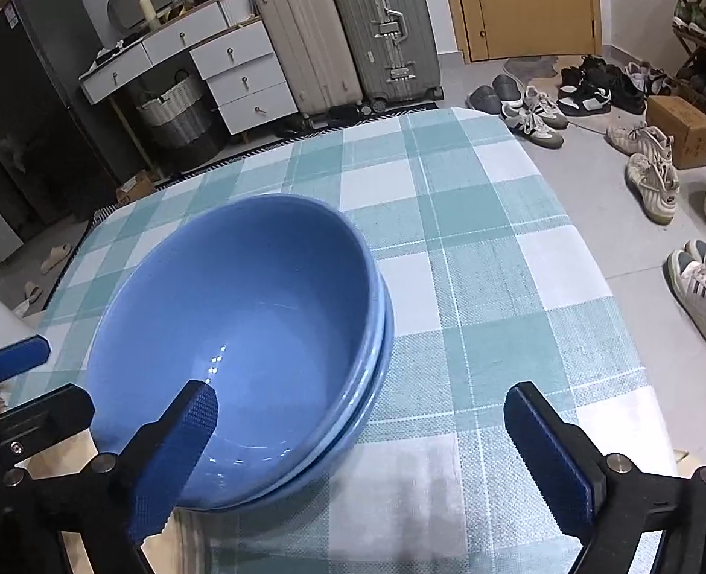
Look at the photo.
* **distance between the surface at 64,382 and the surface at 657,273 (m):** 1.23
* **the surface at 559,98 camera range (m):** 1.34
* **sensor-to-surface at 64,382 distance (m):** 0.33
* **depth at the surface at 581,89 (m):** 1.27
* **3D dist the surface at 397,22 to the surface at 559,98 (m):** 0.82
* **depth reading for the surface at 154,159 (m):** 2.00
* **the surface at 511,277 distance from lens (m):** 0.28
